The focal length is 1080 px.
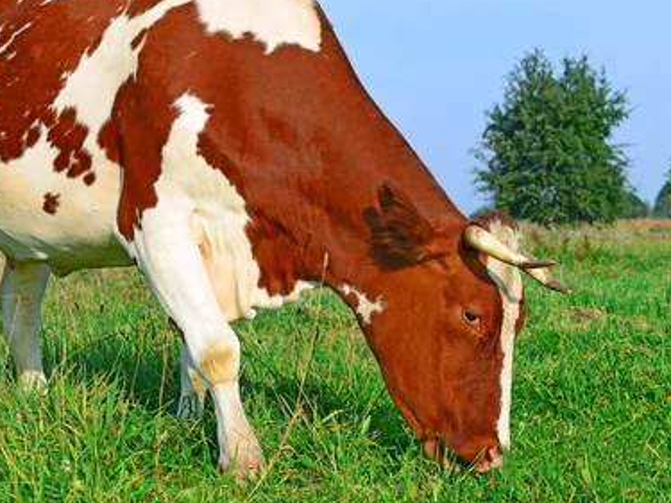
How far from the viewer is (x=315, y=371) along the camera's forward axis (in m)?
6.01

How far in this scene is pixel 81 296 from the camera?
32.9ft

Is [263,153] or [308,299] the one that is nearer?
[263,153]

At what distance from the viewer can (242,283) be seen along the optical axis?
4807mm

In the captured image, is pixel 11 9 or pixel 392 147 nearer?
pixel 392 147

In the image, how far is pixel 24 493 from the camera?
12.5ft

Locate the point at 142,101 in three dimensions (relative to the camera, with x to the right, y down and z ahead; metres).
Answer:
(-0.85, -0.66, 4.78)

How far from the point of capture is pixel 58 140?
5072 mm

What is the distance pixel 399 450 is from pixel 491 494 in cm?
73

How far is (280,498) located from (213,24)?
2.11 m

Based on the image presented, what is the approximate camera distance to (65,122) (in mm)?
5068

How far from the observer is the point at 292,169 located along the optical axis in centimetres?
459

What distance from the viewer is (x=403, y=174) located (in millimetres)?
4542

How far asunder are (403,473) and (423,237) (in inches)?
37.5

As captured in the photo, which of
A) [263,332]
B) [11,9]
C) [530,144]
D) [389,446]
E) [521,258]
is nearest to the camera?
[521,258]

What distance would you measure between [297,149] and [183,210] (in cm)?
56

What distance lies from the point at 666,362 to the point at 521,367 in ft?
2.81

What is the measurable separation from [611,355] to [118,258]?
10.1 ft

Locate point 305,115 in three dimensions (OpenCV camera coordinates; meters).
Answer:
(-0.13, -0.58, 4.60)

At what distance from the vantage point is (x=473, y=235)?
4180 millimetres

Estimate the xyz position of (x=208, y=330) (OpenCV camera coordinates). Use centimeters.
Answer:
(-53, 33, 453)

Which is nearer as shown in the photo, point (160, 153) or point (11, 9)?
point (160, 153)

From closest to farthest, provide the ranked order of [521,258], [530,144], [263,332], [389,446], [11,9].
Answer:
[521,258] < [389,446] < [11,9] < [263,332] < [530,144]
